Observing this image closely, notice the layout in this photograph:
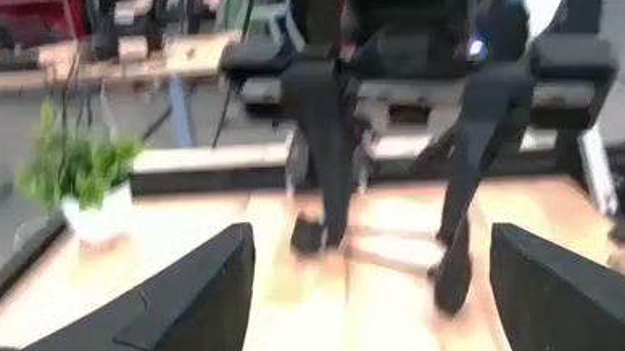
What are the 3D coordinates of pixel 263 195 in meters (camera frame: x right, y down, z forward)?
(-0.073, 0.030, 0.789)

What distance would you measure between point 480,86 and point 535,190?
56.7 centimetres

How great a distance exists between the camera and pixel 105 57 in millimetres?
2171

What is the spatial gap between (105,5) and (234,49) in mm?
5041

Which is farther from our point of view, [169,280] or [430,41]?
[430,41]

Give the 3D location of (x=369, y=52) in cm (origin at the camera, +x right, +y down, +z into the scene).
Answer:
(2.8, -6.1, 25.5)

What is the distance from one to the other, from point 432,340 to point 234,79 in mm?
338

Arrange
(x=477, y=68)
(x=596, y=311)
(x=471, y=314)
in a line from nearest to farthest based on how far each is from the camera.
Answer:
(x=596, y=311) → (x=477, y=68) → (x=471, y=314)

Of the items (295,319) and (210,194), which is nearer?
(295,319)

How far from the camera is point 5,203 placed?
9.423ft

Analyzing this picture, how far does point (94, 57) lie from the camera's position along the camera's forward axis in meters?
2.166

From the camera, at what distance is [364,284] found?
0.575 metres

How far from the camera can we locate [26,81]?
2.076 meters

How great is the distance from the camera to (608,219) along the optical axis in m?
0.654

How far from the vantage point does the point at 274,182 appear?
817mm

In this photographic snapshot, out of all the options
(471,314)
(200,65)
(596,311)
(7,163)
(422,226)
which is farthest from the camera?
(7,163)

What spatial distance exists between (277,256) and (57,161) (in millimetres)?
295

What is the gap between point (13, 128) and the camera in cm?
394.3

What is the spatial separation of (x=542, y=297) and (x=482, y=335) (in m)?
0.442

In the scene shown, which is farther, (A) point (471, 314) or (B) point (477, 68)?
(A) point (471, 314)

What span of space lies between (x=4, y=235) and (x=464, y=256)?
102.56 inches

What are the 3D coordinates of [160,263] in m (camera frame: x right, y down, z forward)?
(-0.186, 0.107, 0.647)

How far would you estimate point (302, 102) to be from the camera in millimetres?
253
